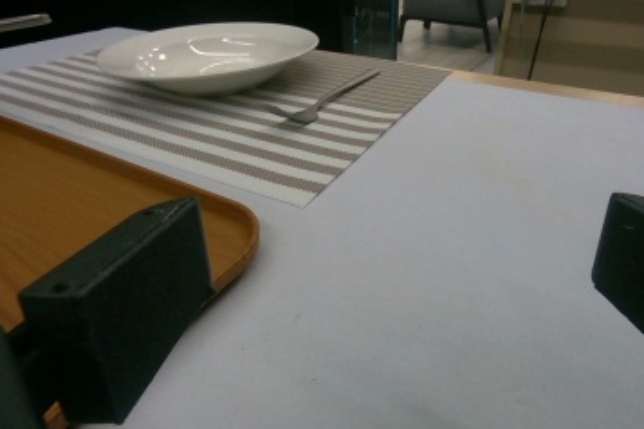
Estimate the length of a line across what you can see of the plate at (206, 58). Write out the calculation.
True size: about 18.9 cm
Edges: (98, 59), (296, 59)
Size in the image = 296 - 98 = 198 px
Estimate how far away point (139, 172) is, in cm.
24.2
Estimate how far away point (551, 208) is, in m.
0.23
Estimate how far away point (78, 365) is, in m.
0.06
